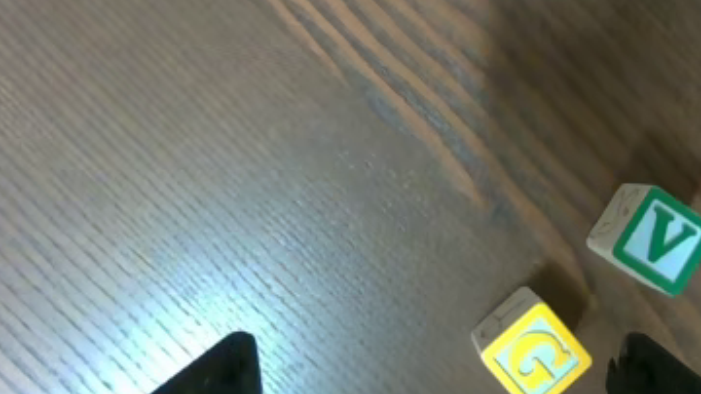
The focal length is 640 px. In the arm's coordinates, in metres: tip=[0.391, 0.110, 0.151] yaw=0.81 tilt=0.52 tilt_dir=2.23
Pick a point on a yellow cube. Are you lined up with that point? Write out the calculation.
Yellow cube: at (536, 359)
Going straight down, the gripper lands at: (393, 253)
Error right in the image: about 0.050 m
Error up in the image: about -0.034 m
Image right, in the arm's axes = (cos(yaw), sin(yaw)) = (cos(0.81), sin(0.81)) = (0.689, 0.724)
Image up, in the arm's axes = (-sin(yaw), cos(yaw)) = (-0.724, 0.689)
Move = error right * image right + error up * image up = 0.050 * (0.689, 0.724) + (-0.034) * (-0.724, 0.689) = (0.059, 0.013) m
Target = tip + move = (0.391, 0.110) + (0.059, 0.013) = (0.450, 0.123) m
Length of the move = sqrt(0.059^2 + 0.013^2) = 0.060 m
Lined up (within 0.02 m)? 0.060 >= 0.02, so no
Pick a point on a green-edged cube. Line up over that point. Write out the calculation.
Green-edged cube: at (649, 236)
Going straight down, the gripper lands at: (393, 253)
Error right in the image: about 0.091 m
Error up in the image: about 0.009 m
Image right, in the arm's axes = (cos(yaw), sin(yaw)) = (cos(0.81), sin(0.81)) = (0.689, 0.724)
Image up, in the arm's axes = (-sin(yaw), cos(yaw)) = (-0.724, 0.689)
Move = error right * image right + error up * image up = 0.091 * (0.689, 0.724) + 0.009 * (-0.724, 0.689) = (0.056, 0.072) m
Target = tip + move = (0.391, 0.110) + (0.056, 0.072) = (0.447, 0.182) m
Length of the move = sqrt(0.056^2 + 0.072^2) = 0.091 m
Already lined up (within 0.02 m)? 0.091 >= 0.02, so no
